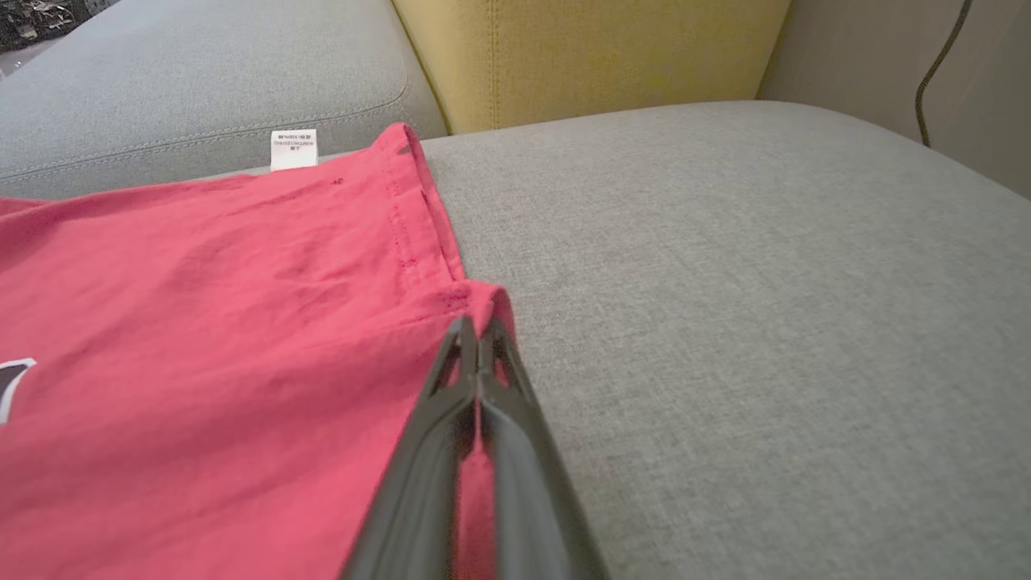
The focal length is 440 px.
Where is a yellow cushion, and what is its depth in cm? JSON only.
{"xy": [585, 23], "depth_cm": 35.5}
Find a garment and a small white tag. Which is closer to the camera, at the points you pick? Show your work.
Garment: pixel (175, 335), depth ~ 14.7 cm
Small white tag: pixel (287, 138), depth ~ 26.7 cm
Comparison: 14.7 < 26.7
Closer to the camera: garment
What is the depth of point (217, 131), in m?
0.405
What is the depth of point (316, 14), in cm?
61.5
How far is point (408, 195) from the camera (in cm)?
19.9
